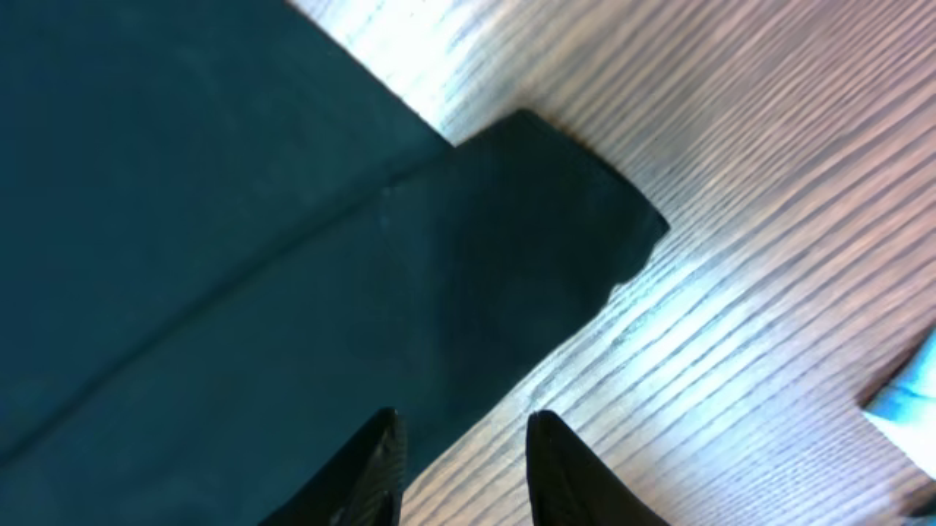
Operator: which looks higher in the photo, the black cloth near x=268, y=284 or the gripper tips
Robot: the black cloth near x=268, y=284
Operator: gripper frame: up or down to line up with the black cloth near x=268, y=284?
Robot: down
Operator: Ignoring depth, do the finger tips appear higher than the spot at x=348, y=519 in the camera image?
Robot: yes
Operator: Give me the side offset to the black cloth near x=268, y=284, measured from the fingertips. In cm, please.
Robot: left by 8.7
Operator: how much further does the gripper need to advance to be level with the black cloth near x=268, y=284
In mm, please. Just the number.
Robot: 113
